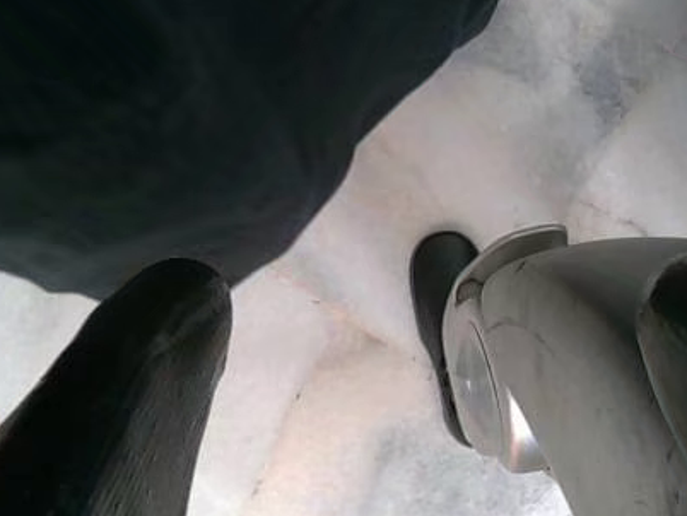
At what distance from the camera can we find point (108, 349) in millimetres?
73

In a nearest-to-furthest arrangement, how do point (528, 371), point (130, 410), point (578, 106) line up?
point (130, 410), point (528, 371), point (578, 106)

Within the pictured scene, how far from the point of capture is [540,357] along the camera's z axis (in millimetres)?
202

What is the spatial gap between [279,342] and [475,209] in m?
0.21

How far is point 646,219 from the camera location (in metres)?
0.60

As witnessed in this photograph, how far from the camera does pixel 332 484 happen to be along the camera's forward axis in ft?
2.05

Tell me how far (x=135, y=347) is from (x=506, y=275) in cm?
24.3

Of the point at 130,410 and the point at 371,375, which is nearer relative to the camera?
the point at 130,410

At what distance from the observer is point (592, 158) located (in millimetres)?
600

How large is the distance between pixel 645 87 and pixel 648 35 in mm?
46

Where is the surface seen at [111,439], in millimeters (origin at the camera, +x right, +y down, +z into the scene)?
(-21, 17, 64)

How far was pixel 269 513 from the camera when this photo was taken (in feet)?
2.07

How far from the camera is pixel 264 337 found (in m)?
0.62

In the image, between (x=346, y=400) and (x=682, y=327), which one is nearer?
(x=682, y=327)

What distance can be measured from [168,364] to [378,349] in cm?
54.5

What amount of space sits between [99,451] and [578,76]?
0.61 meters

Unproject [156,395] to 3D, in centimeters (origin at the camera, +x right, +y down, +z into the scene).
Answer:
(-2.0, 1.5, 7.3)

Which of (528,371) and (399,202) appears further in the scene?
(399,202)

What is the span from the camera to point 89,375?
69 millimetres

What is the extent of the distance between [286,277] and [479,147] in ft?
0.68

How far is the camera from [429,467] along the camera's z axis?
618 millimetres

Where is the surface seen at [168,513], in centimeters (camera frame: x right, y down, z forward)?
(-2.0, 2.9, 7.9)

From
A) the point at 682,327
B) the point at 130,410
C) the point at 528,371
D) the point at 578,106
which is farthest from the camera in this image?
the point at 578,106
